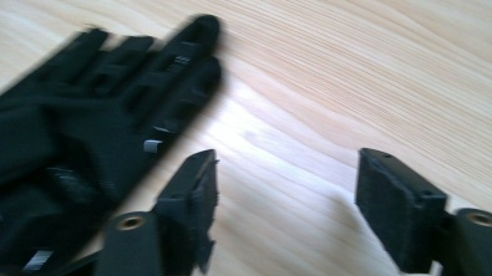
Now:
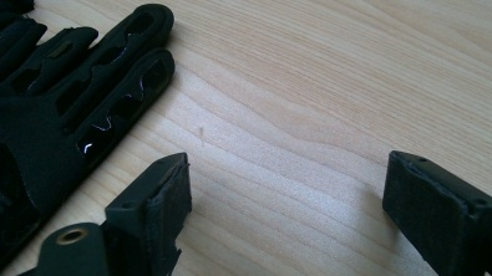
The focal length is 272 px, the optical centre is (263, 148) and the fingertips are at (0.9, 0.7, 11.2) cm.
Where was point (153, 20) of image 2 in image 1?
[205, 30]
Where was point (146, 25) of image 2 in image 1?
[199, 34]
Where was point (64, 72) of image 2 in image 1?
[130, 77]
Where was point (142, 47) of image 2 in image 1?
[196, 56]
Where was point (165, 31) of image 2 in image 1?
[216, 41]
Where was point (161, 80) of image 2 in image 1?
[210, 85]
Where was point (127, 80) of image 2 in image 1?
[184, 86]
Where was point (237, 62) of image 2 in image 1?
[282, 71]
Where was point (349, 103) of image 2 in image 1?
[386, 114]
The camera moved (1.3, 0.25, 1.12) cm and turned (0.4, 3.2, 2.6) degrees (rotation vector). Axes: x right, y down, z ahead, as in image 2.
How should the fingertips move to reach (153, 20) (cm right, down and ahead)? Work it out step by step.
Same point in image 1: (205, 30)
Lens distortion: small
Without the rotation = (205, 30) rotated by (-0.4, -3.2, -2.6) degrees = (184, 34)
Disparity in x = 184 - 153 = 31 px
Pixels from centre = 184 - 263 = -79 px
Depth = (focal length * move right - pixels from centre * move ahead) / disparity = (272 * 1.3 - (-79) * 1.12) / 31 = (353.6 - (-88.48)) / 31 = 442.08 / 31 = 14.3 cm
Right of the camera = (x - centre x) * depth / focal length = (153 - 263) * 14.3 / 272 = -5.8 cm
Down from the camera = (y - centre y) * depth / focal length = (20 - 148) * 14.3 / 272 = -6.7 cm
From the fingertips = (right, down, depth) - fingertips = (-5.8, -6.7, 14.3) - (0.9, 0.7, 11.2) = (-6.7, -7.4, 3.1) cm
Between the fingers? no
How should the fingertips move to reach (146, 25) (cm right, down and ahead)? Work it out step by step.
Same point in image 1: (199, 34)
Lens distortion: small
Without the rotation = (199, 34) rotated by (-0.4, -3.2, -2.6) degrees = (178, 38)
Disparity in x = 178 - 146 = 32 px
Pixels from centre = 178 - 263 = -85 px
Depth = (focal length * move right - pixels from centre * move ahead) / disparity = (272 * 1.3 - (-85) * 1.12) / 32 = (353.6 - (-95.2)) / 32 = 448.8 / 32 = 14.0 cm
Right of the camera = (x - centre x) * depth / focal length = (146 - 263) * 14.0 / 272 = -6.0 cm
Down from the camera = (y - centre y) * depth / focal length = (25 - 148) * 14.0 / 272 = -6.3 cm
From the fingertips = (right, down, depth) - fingertips = (-6.0, -6.3, 14.0) - (0.9, 0.7, 11.2) = (-6.9, -7.0, 2.8) cm
Between the fingers? no
